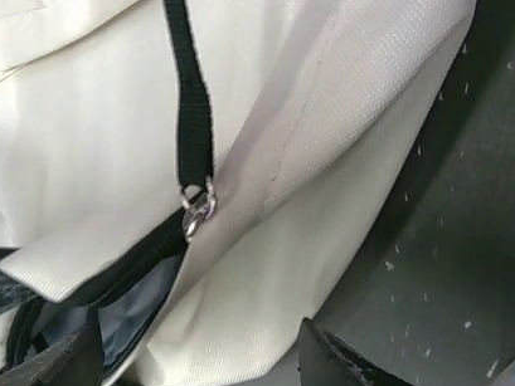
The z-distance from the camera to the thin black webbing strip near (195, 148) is 12 cm.
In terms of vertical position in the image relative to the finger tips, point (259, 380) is further down.
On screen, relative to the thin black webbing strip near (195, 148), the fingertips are lower.
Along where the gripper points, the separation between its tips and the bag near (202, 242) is 1 cm.
